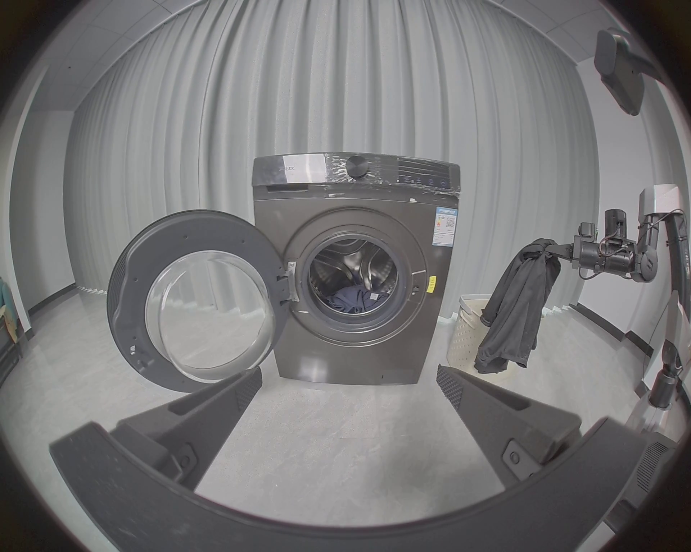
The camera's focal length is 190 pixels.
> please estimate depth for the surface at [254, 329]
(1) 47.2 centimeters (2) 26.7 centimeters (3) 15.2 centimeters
(1) 47.2 centimeters
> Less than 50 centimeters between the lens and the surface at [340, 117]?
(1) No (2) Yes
(1) No
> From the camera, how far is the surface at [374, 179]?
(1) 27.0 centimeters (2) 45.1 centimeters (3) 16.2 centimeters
(2) 45.1 centimeters
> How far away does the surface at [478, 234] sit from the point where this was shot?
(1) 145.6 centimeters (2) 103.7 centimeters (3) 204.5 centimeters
(2) 103.7 centimeters
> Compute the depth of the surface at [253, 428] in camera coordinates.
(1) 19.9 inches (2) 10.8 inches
(1) 19.9 inches
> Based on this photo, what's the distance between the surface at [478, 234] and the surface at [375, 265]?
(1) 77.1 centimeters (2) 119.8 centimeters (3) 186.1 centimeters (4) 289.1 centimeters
(1) 77.1 centimeters
